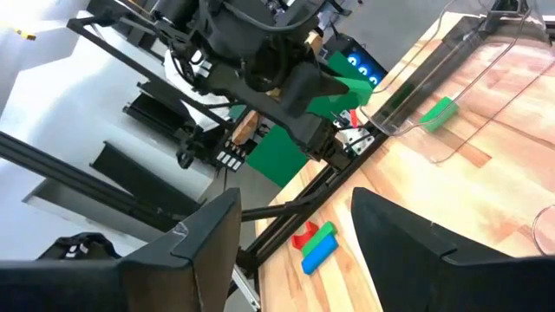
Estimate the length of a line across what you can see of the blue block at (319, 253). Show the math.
Actual size ≈ 9.3 cm
Edges: (303, 270), (335, 238)
Size in pixels = √((335 − 303)² + (270 − 238)²) = 45 px
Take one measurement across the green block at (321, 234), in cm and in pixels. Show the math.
Actual size ≈ 8.9 cm
Edges: (302, 250), (334, 225)
Size in pixels = √((334 − 302)² + (250 − 225)²) = 41 px
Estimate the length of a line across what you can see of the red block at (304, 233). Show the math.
Actual size ≈ 6.8 cm
Edges: (293, 246), (313, 224)
Size in pixels = √((313 − 293)² + (246 − 224)²) = 30 px
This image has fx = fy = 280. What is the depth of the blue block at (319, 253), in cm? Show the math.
Distance = focal length × actual size / size in pixels = 280 × 9.3 / 45 = 57.9 cm
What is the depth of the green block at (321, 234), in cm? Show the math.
Distance = focal length × actual size / size in pixels = 280 × 8.9 / 41 = 60.8 cm
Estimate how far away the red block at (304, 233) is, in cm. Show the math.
Distance = focal length × actual size / size in pixels = 280 × 6.8 / 30 = 63.5 cm
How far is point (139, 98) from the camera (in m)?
4.006
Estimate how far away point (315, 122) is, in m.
0.574
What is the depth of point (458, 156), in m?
0.439
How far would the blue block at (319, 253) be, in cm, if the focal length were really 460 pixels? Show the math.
Distance = focal length × actual size / size in pixels = 460 × 9.3 / 45 = 95.1 cm
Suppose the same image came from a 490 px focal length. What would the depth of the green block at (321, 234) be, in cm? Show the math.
Distance = focal length × actual size / size in pixels = 490 × 8.9 / 41 = 106.4 cm
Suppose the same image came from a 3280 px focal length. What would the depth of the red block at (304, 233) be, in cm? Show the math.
Distance = focal length × actual size / size in pixels = 3280 × 6.8 / 30 = 743.5 cm
